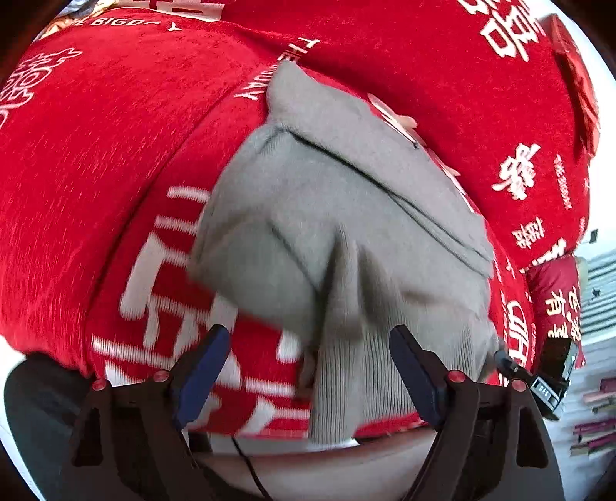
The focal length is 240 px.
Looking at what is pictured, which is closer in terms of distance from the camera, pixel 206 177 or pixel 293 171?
pixel 206 177

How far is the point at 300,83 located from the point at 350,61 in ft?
0.544

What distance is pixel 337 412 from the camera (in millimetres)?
119

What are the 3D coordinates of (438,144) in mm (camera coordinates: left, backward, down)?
(-272, -405, -249)

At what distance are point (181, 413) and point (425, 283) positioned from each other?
0.219 metres

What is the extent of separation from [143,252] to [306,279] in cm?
10.0

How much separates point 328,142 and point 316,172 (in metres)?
0.034

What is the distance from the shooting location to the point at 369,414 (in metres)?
0.133

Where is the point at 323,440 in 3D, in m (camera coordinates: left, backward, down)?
(-0.008, -0.114, 0.107)

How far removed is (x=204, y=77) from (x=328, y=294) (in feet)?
0.842

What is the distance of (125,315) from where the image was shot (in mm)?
100

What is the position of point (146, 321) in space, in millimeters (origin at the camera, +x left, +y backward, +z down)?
(90, -106, 32)

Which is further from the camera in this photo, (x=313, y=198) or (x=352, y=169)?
(x=352, y=169)

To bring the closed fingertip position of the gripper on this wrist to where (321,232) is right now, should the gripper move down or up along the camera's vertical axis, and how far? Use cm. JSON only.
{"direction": "up", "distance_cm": 5.4}

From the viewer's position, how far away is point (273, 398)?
13.1 cm

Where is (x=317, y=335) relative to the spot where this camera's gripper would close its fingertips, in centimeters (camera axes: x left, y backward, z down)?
(-0.5, -1.6, 1.1)

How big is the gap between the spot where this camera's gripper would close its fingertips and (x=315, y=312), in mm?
16

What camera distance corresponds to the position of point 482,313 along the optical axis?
27.3 centimetres

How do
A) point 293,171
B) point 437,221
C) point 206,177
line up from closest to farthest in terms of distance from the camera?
point 206,177 → point 293,171 → point 437,221

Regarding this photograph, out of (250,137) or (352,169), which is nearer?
(250,137)

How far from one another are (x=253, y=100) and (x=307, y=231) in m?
0.177

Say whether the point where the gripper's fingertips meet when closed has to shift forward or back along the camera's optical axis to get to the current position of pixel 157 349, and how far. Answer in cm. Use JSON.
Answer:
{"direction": "back", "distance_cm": 2.5}

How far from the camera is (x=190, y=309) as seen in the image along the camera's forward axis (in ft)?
0.392

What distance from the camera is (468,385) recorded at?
0.201ft

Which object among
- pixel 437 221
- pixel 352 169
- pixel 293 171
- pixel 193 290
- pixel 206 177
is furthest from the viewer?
pixel 437 221

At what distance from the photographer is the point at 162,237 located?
0.121 meters

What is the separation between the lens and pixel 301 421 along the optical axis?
0.139 meters
